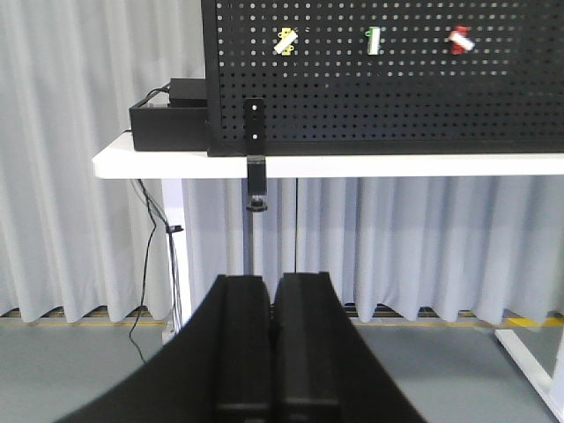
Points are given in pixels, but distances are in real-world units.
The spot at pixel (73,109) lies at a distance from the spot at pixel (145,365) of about one hundred forty-eight centimetres.
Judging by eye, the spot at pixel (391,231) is one hundred fifty-five centimetres from the camera.
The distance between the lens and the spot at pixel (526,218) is one hundred fifty-two centimetres.
